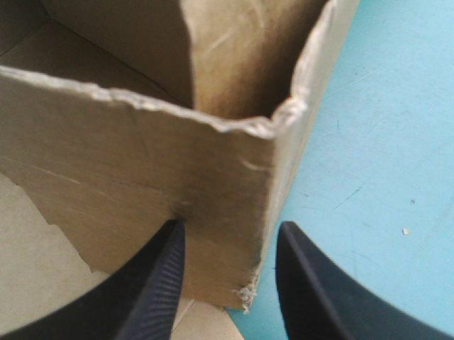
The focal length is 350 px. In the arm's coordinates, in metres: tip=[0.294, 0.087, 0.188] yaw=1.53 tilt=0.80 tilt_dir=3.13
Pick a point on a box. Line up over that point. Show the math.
Box: pixel (197, 144)
Where the gripper would land: (230, 245)
Error right in the image: about -0.007 m
Error up in the image: about 0.014 m
Image right, in the arm's axes = (cos(yaw), sin(yaw)) = (cos(1.53), sin(1.53)) = (0.041, 0.999)
Image up, in the arm's axes = (-sin(yaw), cos(yaw)) = (-0.999, 0.041)
Move = error right * image right + error up * image up = -0.007 * (0.041, 0.999) + 0.014 * (-0.999, 0.041) = (-0.014, -0.006) m
New position = tip + move = (0.294, 0.087) + (-0.014, -0.006) = (0.280, 0.081) m
Distance to move = sqrt((-0.014)^2 + (-0.006)^2) = 0.015 m
Already lined up (within 0.02 m)? 0.015 < 0.02, so yes
